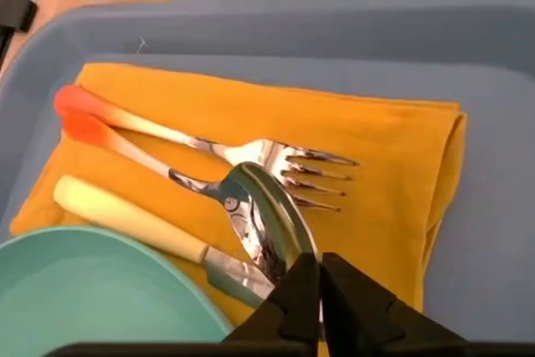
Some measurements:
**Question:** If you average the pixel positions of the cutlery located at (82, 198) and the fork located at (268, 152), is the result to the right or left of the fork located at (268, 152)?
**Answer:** left

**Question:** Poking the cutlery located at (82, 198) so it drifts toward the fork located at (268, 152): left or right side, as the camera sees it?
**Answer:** left

